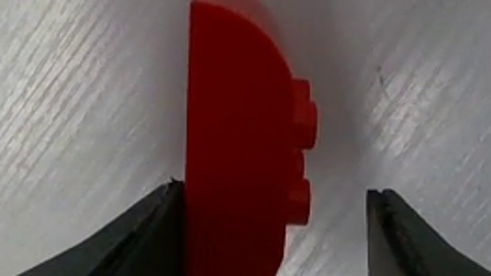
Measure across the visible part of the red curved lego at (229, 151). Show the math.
Actual size: about 2.1 cm
Endpoints: (187, 150), (303, 153)
Apparent size = sqrt((303 - 187)^2 + (153 - 150)^2) = 116 px
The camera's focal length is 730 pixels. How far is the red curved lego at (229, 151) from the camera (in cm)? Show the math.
Depth = focal length * actual size / apparent size = 730 * 2.1 / 116 = 13.2 cm
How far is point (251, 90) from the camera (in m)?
0.13
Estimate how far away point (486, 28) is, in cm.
15.9
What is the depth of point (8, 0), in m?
0.15
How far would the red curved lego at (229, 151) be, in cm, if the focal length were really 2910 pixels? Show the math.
Depth = focal length * actual size / apparent size = 2910 * 2.1 / 116 = 52.7 cm
